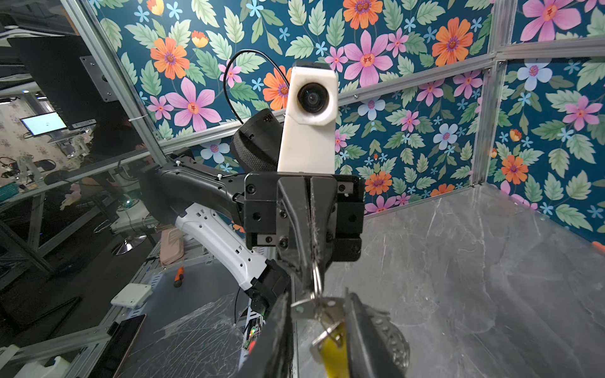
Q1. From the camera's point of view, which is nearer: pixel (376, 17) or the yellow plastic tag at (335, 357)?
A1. The yellow plastic tag at (335, 357) is closer to the camera.

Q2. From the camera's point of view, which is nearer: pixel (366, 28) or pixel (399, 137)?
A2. Pixel (366, 28) is closer to the camera.

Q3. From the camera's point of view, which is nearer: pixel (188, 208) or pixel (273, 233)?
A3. Pixel (273, 233) is closer to the camera.

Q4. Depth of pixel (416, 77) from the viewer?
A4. That's 0.615 m.

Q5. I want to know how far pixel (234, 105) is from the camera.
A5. Somewhere near 0.609 m.

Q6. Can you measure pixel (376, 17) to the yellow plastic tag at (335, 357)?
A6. Just about 0.699 m.

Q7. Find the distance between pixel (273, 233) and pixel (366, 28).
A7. The distance is about 0.606 m.

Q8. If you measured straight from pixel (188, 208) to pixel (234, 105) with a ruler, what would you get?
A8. Just about 0.321 m.

